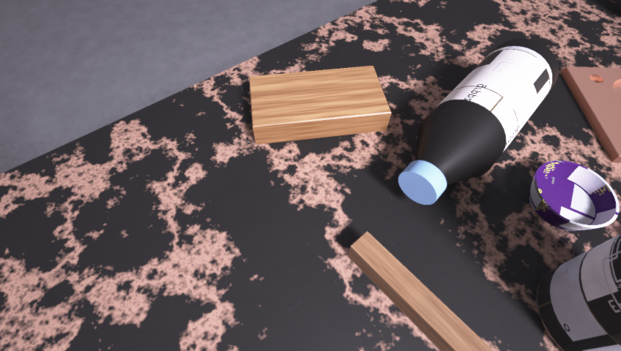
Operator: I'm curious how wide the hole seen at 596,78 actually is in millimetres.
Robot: 13
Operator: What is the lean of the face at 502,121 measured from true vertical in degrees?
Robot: 55
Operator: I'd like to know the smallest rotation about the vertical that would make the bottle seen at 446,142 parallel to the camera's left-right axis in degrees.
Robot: 47
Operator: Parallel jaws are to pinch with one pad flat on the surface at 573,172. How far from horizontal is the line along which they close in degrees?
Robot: 18
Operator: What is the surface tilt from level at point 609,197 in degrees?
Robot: 74
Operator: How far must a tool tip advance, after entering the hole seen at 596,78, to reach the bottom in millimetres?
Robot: 6
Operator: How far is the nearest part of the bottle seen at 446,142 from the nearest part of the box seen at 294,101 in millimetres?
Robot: 28
